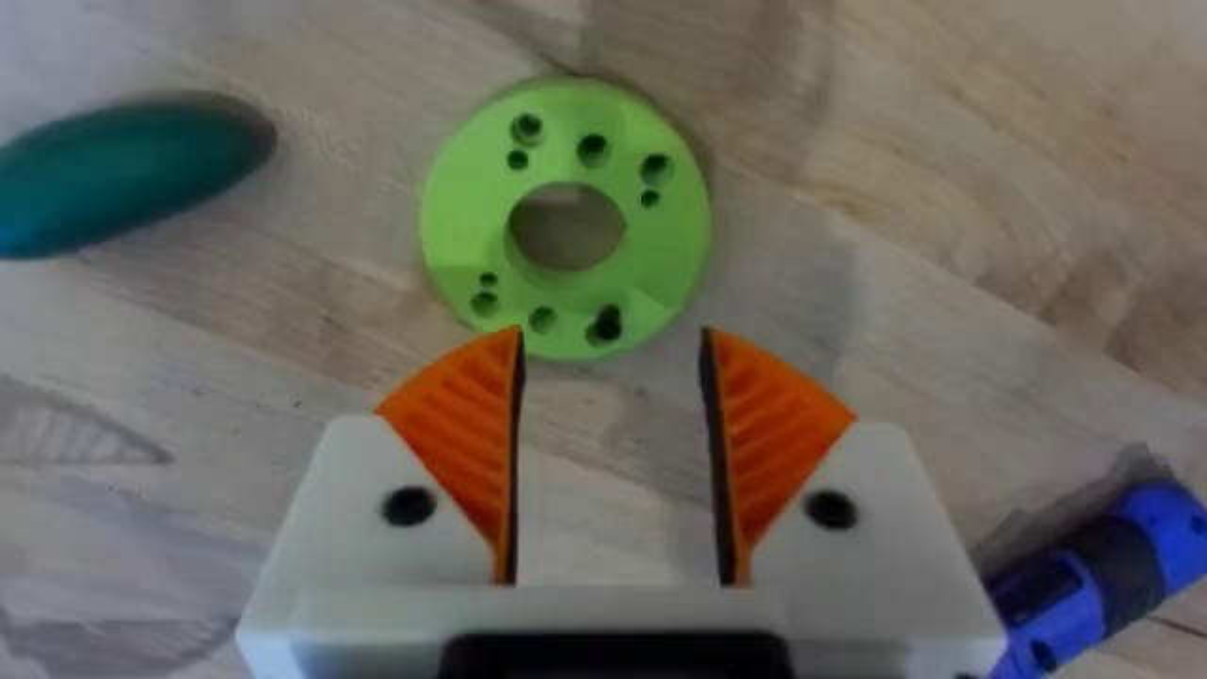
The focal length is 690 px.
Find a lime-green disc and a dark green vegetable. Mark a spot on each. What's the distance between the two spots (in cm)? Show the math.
Lime-green disc: pixel (453, 208), depth ≈ 20.4 cm
Dark green vegetable: pixel (123, 170), depth ≈ 18.5 cm
Gap in the image plane ≈ 8.5 cm
Depth gap = 20.4 − 18.5 = 1.9 cm
Distance = √(gap in the image plane² + depth gap²) = √(8.5² + 1.9²) = 8.7 cm
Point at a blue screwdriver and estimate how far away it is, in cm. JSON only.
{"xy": [1106, 564], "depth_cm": 28.4}
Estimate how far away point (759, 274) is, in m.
0.242
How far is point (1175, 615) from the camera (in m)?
0.351
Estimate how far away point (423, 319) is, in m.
0.245
